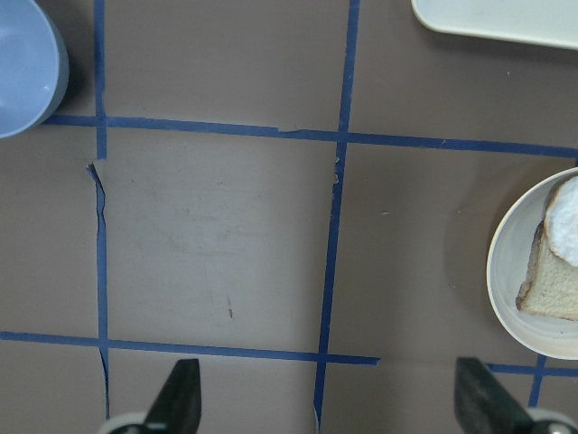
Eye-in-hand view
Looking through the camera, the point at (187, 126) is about 16.3 in away.
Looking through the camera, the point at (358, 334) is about 17.9 in away.
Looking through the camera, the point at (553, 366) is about 18.1 in away.
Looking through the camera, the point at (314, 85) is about 16.0 in away.
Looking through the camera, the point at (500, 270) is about 16.9 in away.
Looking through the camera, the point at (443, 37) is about 15.6 in away.
